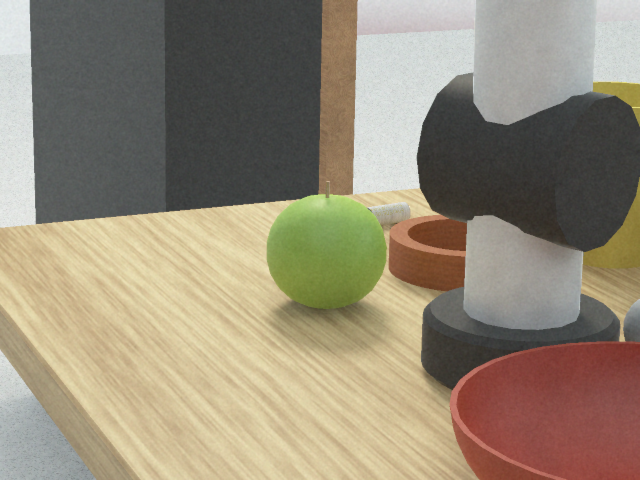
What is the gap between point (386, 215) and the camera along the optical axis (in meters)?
1.225

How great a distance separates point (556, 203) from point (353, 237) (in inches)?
7.16

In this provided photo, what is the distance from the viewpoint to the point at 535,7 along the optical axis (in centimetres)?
86.5

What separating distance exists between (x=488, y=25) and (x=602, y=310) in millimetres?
177

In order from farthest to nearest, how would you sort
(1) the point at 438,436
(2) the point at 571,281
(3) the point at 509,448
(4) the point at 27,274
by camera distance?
(4) the point at 27,274 → (2) the point at 571,281 → (1) the point at 438,436 → (3) the point at 509,448

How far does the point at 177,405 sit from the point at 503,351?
17.2 cm

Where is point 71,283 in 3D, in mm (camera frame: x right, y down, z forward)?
(-157, 28, 1090)

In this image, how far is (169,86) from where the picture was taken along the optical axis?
1.970 meters

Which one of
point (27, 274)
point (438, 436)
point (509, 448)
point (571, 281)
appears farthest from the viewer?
point (27, 274)

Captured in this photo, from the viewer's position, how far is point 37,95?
251.2 centimetres

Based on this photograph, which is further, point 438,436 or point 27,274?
point 27,274

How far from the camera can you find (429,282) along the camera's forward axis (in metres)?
1.092

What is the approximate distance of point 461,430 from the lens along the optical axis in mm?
737

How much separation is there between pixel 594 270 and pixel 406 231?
12.7 centimetres

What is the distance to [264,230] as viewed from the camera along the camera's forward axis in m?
1.214

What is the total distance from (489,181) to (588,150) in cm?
5.3

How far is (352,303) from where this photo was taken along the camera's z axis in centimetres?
104.7

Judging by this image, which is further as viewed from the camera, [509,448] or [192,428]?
[192,428]

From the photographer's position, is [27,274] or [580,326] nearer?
[580,326]

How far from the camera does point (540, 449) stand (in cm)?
81.5

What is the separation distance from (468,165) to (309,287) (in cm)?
16.4

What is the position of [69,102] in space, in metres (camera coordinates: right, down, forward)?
(-0.342, -0.188, 2.354)

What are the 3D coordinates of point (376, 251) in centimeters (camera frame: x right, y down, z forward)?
(3.4, 0.7, 102.9)
